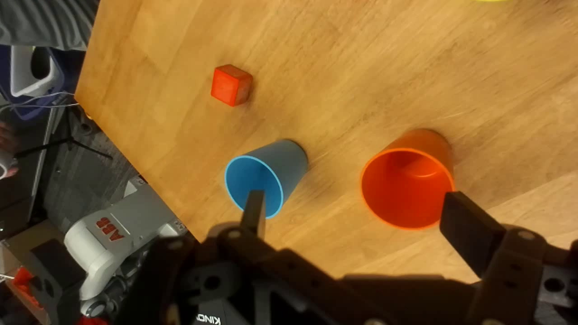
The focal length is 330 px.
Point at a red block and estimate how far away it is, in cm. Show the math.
Position in the image: (231, 79)
Edge pixels: (213, 77), (249, 94)
Apparent size = sqrt((249 - 213)^2 + (94 - 77)^2) = 40 px
Real size: about 4.6 cm
Depth = focal length * real size / apparent size = 330 * 4.6 / 40 = 37.9 cm
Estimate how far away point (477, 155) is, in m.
0.315
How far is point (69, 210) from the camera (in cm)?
253.3
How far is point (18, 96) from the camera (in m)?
1.296
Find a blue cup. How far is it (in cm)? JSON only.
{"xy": [280, 175], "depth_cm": 34.4}
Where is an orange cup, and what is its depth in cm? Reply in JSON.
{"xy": [408, 174], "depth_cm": 35.1}
